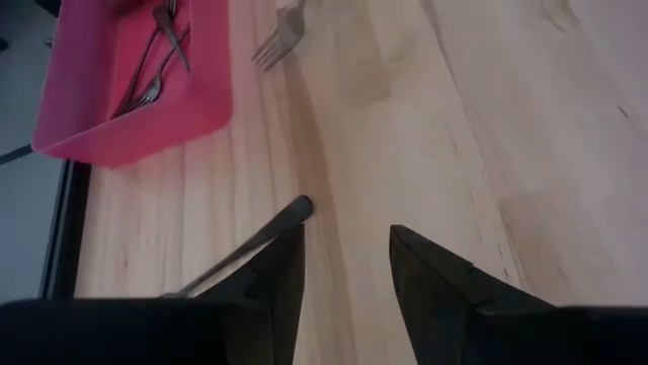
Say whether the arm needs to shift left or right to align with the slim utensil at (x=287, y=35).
left

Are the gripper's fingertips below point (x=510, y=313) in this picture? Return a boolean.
false

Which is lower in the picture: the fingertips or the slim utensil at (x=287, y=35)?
the fingertips

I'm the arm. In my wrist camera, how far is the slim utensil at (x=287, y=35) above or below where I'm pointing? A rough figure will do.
up by 84 mm

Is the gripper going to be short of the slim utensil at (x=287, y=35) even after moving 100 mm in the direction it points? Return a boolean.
true

